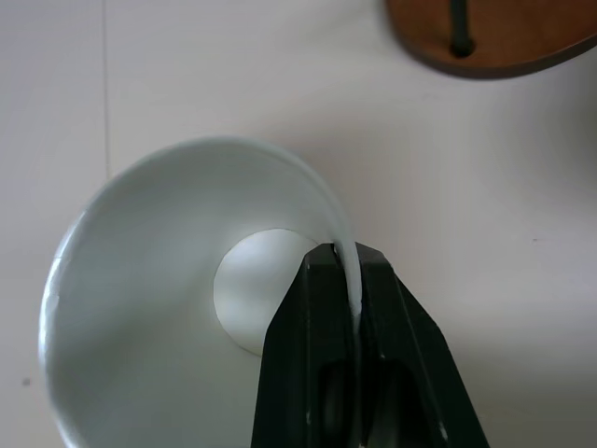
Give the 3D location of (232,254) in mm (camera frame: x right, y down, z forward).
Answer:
(-24, 10, 132)

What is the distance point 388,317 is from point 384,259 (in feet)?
0.049

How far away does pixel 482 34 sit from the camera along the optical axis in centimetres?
15.6

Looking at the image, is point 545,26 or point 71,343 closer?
point 71,343

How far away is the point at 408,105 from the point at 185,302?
13.2 centimetres

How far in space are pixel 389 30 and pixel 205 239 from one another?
142mm

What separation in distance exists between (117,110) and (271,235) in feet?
0.673

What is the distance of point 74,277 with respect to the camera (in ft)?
0.256

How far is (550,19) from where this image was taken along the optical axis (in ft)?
0.478

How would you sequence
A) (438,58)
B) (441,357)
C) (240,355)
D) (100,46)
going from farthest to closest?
1. (100,46)
2. (438,58)
3. (240,355)
4. (441,357)

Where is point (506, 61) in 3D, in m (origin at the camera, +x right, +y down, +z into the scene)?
(0.087, -0.069, 0.150)

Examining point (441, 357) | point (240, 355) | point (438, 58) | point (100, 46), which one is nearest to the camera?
point (441, 357)

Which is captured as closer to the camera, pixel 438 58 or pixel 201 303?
pixel 201 303

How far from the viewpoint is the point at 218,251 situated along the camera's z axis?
127 mm

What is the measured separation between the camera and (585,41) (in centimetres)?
14.0

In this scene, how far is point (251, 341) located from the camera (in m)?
0.129

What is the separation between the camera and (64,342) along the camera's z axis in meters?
0.077

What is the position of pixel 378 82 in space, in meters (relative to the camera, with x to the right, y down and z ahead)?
(0.039, -0.071, 0.180)

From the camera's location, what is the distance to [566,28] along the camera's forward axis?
0.143 m

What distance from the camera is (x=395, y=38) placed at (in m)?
0.180

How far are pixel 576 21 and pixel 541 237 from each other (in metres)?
0.086

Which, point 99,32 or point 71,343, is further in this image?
point 99,32

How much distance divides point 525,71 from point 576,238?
7.2 cm
